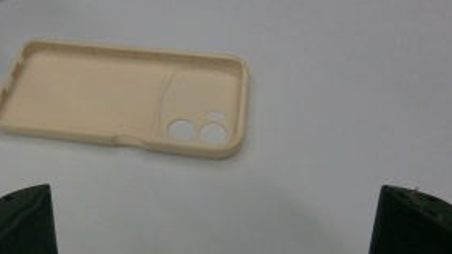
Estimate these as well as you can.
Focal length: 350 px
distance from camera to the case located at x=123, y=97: 0.245 metres.
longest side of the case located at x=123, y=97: 0.173 metres.
